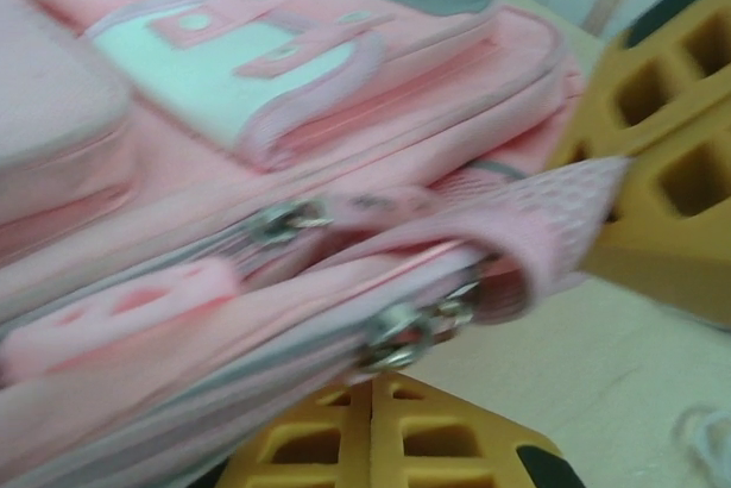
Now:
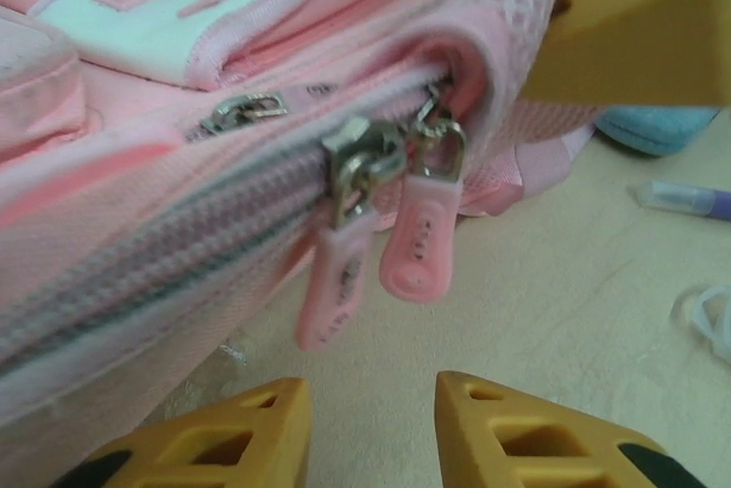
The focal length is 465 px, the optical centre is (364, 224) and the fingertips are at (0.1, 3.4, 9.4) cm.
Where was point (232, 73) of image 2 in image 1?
[279, 149]
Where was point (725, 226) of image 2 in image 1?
out of view
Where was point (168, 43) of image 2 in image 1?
[222, 108]
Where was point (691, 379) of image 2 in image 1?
out of view
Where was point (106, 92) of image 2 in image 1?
[151, 140]
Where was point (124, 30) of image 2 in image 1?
[179, 74]
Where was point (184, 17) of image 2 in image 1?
[241, 79]
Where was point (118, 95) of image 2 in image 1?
[163, 147]
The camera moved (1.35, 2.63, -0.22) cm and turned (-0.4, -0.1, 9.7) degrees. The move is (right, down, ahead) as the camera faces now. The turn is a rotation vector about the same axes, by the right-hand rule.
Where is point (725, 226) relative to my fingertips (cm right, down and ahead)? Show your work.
Same point in image 1: out of view, so can't triangulate
Depth ≈ 26.0 cm
Right of the camera ≈ 20.5 cm
Down from the camera ≈ 0.1 cm
Offset = (right, down, depth) - fingertips = (20.5, 0.1, 26.0) - (0.1, 3.4, 9.4) = (20.4, -3.3, 16.6) cm
Between the fingers? no
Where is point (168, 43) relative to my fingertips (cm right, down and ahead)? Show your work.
Same point in image 1: (222, 108)
Lens distortion: small
With the camera's turn undone = (222, 108) rotated by (0.4, 0.1, -9.7) degrees = (205, 130)
Disparity in y = 130 - 43 = 87 px
Pixels from centre = 130 - 224 = -94 px
Depth = (focal length * move down - pixels from centre * move ahead) / disparity = (465 * 2.63 - (-94) * (-0.22)) / 87 = (1222.95 - 20.68) / 87 = 1202.27 / 87 = 13.8 cm
Right of the camera = (x - centre x) * depth / focal length = (168 - 364) * 13.8 / 465 = -5.8 cm
Down from the camera = (y - centre y) * depth / focal length = (43 - 224) * 13.8 / 465 = -5.4 cm
Offset = (right, down, depth) - fingertips = (-5.8, -5.4, 13.8) - (0.1, 3.4, 9.4) = (-5.9, -8.8, 4.4) cm
Between the fingers? no
